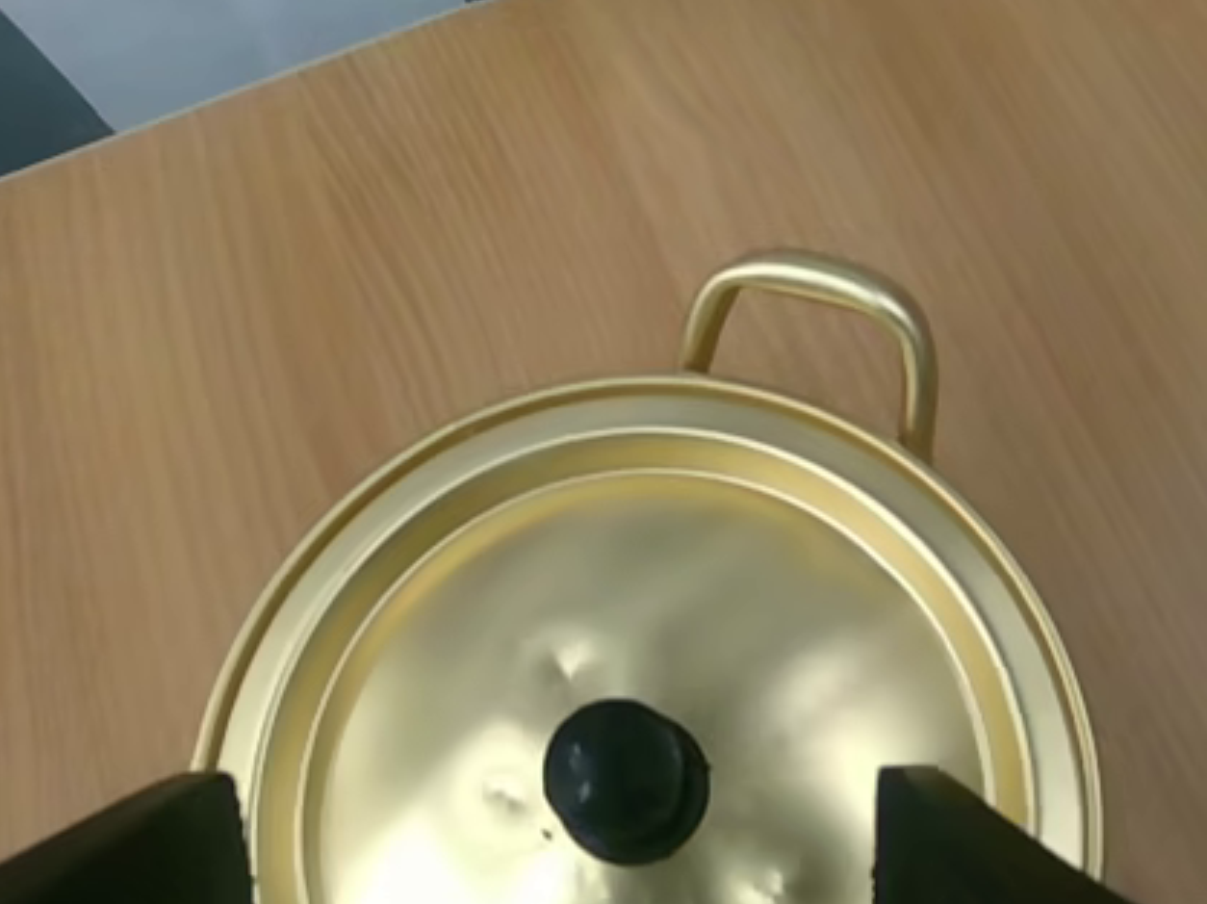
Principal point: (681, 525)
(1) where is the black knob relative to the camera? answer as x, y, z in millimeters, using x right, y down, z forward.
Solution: (-9, 42, 185)
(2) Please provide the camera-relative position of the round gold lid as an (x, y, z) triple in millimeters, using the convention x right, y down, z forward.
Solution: (11, 21, 223)
